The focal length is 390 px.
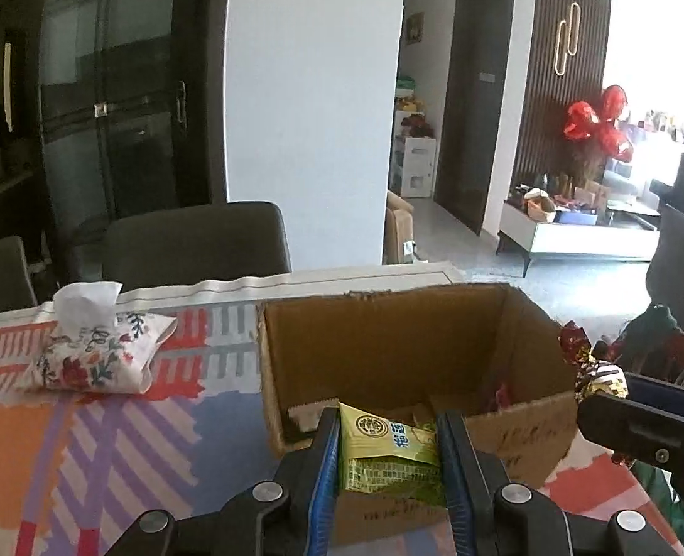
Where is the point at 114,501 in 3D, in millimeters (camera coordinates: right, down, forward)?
(-231, 203, 281)

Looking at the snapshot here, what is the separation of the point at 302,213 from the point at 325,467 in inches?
54.45

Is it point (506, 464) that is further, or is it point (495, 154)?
point (495, 154)

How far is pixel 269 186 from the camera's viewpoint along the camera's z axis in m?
1.363

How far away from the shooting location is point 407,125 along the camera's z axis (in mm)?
3623

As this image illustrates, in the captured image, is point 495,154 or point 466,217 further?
point 466,217

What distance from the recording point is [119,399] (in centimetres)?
40.0

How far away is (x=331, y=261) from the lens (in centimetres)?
156.1

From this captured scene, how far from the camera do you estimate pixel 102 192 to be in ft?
4.345

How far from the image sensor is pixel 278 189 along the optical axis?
1.376 meters

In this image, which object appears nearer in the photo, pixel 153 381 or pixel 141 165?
pixel 153 381

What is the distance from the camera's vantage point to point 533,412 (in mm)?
209

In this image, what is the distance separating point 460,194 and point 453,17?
66.72 inches

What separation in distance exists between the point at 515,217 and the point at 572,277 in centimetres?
58.4

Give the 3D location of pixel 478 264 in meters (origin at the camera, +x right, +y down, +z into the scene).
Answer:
(0.884, -0.098, 2.417)

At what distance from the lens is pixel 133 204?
54.49 inches

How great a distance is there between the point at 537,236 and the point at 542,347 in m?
2.095
